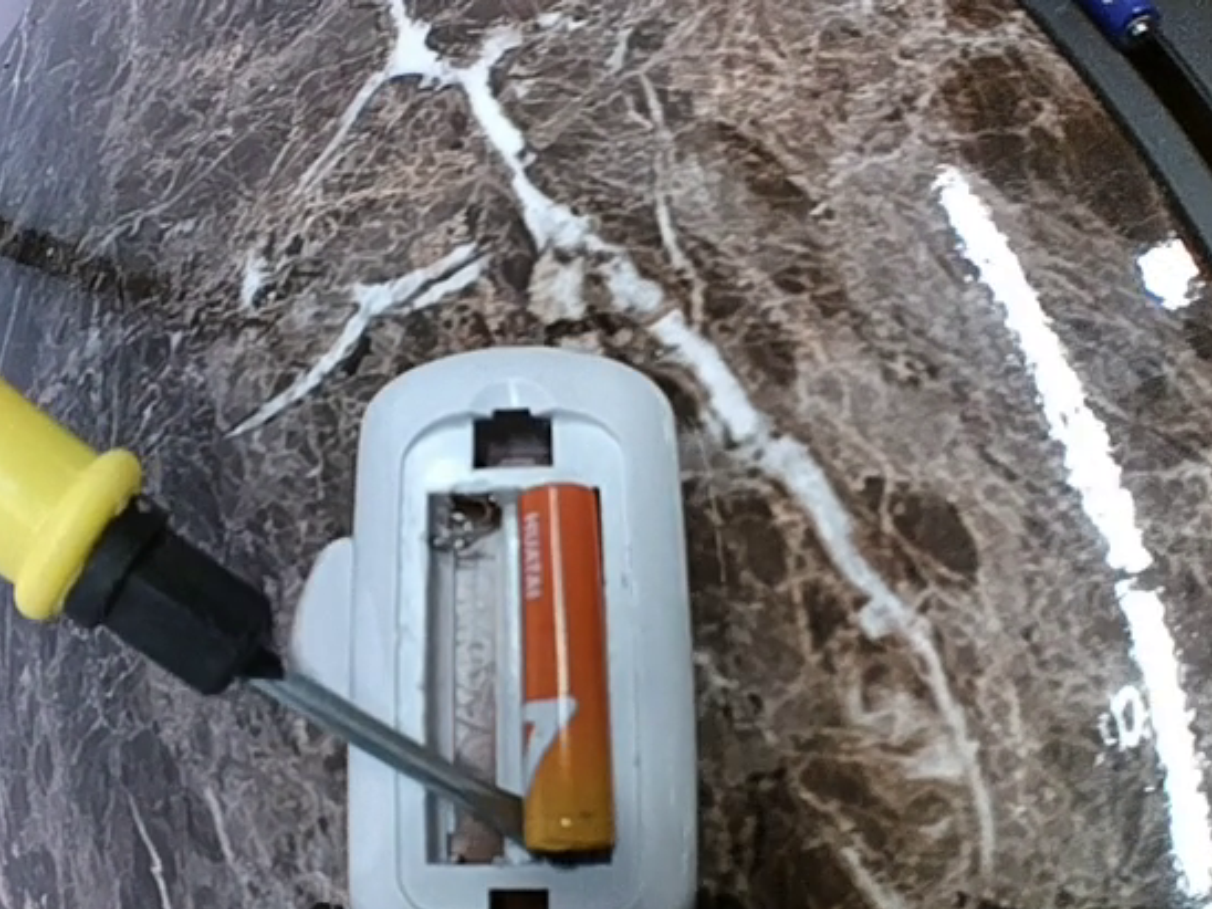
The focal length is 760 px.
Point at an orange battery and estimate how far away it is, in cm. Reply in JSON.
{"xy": [567, 786], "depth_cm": 8.0}
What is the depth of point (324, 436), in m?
0.148
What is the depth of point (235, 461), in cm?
16.2
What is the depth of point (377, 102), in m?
0.156
